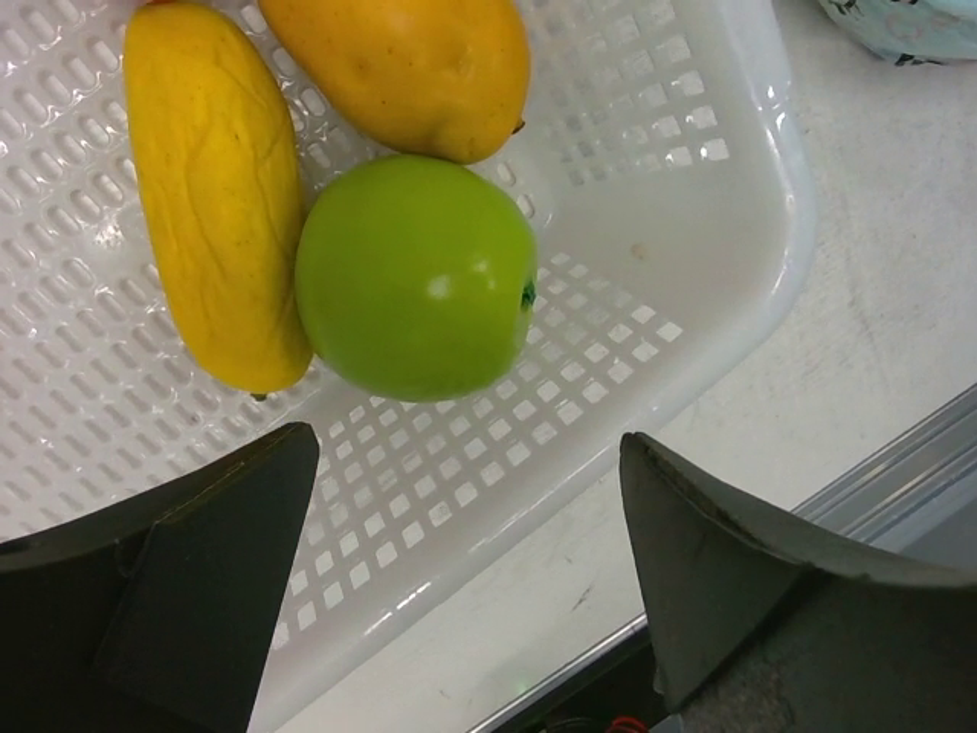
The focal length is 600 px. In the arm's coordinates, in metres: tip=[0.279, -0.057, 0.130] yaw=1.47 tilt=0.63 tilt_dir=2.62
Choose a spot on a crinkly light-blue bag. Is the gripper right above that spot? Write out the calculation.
Crinkly light-blue bag: pixel (910, 31)
Going straight down, the gripper lands at: (435, 393)
Gap right in the picture ≈ 0.206 m
Gap up in the picture ≈ 0.119 m
Picture right, in the arm's axes = (cos(yaw), sin(yaw)) = (cos(1.47), sin(1.47)) = (0.101, 0.995)
Picture up, in the arm's axes = (-sin(yaw), cos(yaw)) = (-0.995, 0.101)
Move = gap right × picture right + gap up × picture up = 0.206 × (0.101, 0.995) + 0.119 × (-0.995, 0.101) = (-0.098, 0.217) m
Target = tip + move = (0.279, -0.057) + (-0.098, 0.217) = (0.181, 0.160) m
Length of the move = √((-0.098)² + 0.217²) = 0.238 m
Lined up (within 0.02 m)? 0.238 ≥ 0.02, so no
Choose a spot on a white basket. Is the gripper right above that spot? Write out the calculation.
White basket: pixel (657, 174)
Going straight down, the gripper lands at: (435, 393)
Gap right in the picture ≈ 0.080 m
Gap up in the picture ≈ 0.063 m
Picture right, in the arm's axes = (cos(yaw), sin(yaw)) = (cos(1.47), sin(1.47)) = (0.101, 0.995)
Picture up, in the arm's axes = (-sin(yaw), cos(yaw)) = (-0.995, 0.101)
Move = gap right × picture right + gap up × picture up = 0.080 × (0.101, 0.995) + 0.063 × (-0.995, 0.101) = (-0.055, 0.086) m
Target = tip + move = (0.279, -0.057) + (-0.055, 0.086) = (0.224, 0.029) m
Length of the move = √((-0.055)² + 0.086²) = 0.102 m
Lined up (within 0.02 m)? 0.102 ≥ 0.02, so no
